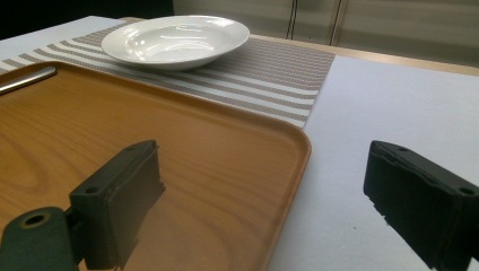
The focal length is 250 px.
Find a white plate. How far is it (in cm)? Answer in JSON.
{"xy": [175, 42], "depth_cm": 40.6}
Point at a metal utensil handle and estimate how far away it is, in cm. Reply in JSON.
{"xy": [46, 71], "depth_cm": 32.0}
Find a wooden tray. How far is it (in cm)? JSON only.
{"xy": [233, 153], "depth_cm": 20.8}
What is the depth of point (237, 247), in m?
0.146
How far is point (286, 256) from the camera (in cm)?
14.5
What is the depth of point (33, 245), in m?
0.052
